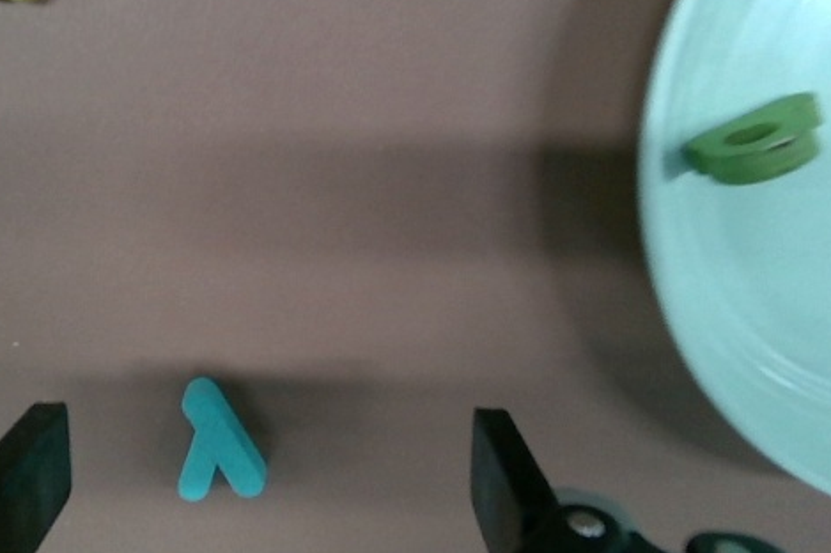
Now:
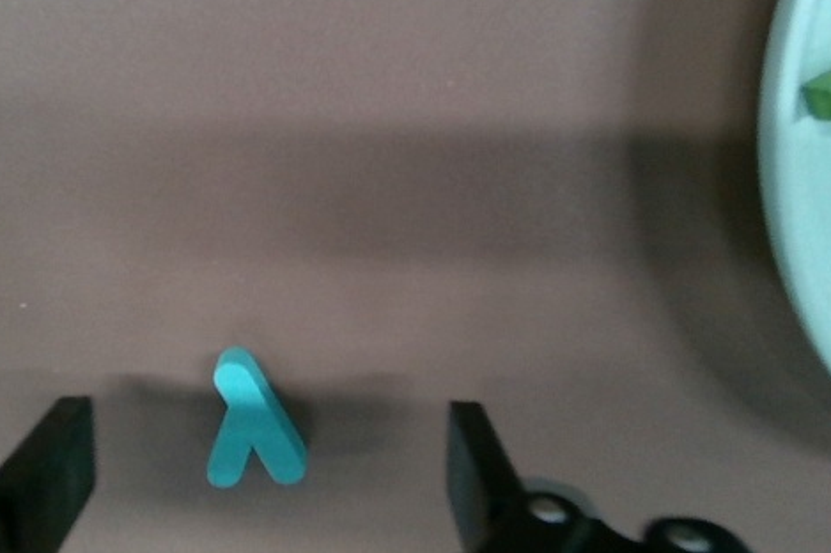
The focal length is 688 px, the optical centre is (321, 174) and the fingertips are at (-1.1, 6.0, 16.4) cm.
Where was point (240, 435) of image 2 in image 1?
[206, 454]
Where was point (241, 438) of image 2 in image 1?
[207, 457]
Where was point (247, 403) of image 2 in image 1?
[212, 427]
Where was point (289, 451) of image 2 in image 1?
[250, 467]
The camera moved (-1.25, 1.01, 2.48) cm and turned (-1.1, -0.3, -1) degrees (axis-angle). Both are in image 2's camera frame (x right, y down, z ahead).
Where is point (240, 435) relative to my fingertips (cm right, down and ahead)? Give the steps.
Same point in image 1: (206, 454)
Lens distortion: small
With the camera's turn undone = (206, 454) rotated by (1.1, 0.3, 1) degrees = (206, 436)
Disparity in x = 206 - 240 = -34 px
Pixels from centre = 206 - 321 = -115 px
Depth = (focal length * move right - pixels from centre * move ahead) / disparity = (688 * (-1.25) - (-115) * 2.48) / (-34) = (-860 - (-285.2)) / (-34) = -574.8 / (-34) = 16.9 cm
Right of the camera = (x - centre x) * depth / focal length = (240 - 321) * 16.9 / 688 = -2.0 cm
Down from the camera = (y - centre y) * depth / focal length = (435 - 174) * 16.9 / 688 = 6.4 cm
Offset = (right, down, depth) - fingertips = (-2.0, 6.4, 16.9) - (-1.1, 6.0, 16.4) = (-0.9, 0.4, 0.5) cm
Is that point where the fingertips would close? yes
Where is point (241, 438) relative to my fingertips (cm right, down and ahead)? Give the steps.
Same point in image 1: (207, 457)
Lens distortion: small
With the camera's turn undone = (207, 457) rotated by (1.1, 0.3, 1) degrees = (207, 439)
Disparity in x = 207 - 241 = -34 px
Pixels from centre = 207 - 321 = -114 px
Depth = (focal length * move right - pixels from centre * move ahead) / disparity = (688 * (-1.25) - (-114) * 2.48) / (-34) = (-860 - (-282.72)) / (-34) = -577.28 / (-34) = 17.0 cm
Right of the camera = (x - centre x) * depth / focal length = (241 - 321) * 17.0 / 688 = -2.0 cm
Down from the camera = (y - centre y) * depth / focal length = (438 - 174) * 17.0 / 688 = 6.5 cm
Offset = (right, down, depth) - fingertips = (-2.0, 6.5, 17.0) - (-1.1, 6.0, 16.4) = (-0.9, 0.5, 0.6) cm
Is that point where the fingertips would close? maybe
